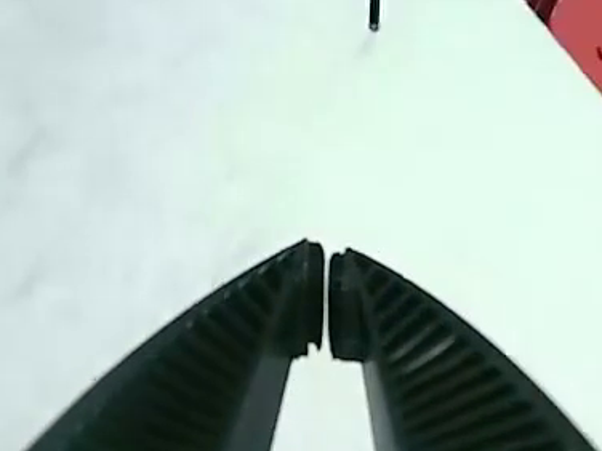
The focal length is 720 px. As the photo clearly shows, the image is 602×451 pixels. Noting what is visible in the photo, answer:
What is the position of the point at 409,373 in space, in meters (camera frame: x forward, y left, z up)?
(0.100, -0.015, -0.020)

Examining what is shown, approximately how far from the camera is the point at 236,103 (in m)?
0.339

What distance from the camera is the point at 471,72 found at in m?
0.451

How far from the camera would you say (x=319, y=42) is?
0.376 metres

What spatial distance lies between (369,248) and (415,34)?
140 mm

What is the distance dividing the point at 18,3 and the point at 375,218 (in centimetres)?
19.4

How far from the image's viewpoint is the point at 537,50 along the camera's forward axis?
1.647 ft

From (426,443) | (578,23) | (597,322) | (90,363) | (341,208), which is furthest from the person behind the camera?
(578,23)

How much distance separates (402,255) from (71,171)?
179 mm

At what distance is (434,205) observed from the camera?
1.347ft

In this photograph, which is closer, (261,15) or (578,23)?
(261,15)

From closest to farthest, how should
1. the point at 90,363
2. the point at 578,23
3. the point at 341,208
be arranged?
the point at 90,363, the point at 341,208, the point at 578,23

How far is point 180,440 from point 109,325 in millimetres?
209

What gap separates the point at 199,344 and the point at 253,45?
26.5cm

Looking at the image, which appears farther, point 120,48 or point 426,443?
point 120,48

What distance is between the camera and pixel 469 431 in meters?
0.090

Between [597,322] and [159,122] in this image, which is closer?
[159,122]

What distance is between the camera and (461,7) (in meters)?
0.456

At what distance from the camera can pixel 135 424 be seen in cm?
9.3

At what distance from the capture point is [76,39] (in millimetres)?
298

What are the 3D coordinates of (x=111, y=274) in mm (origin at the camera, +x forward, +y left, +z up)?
(293, 74, -19)

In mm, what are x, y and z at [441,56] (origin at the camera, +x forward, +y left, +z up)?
(435, -86, 104)

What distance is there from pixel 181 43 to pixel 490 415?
270 mm
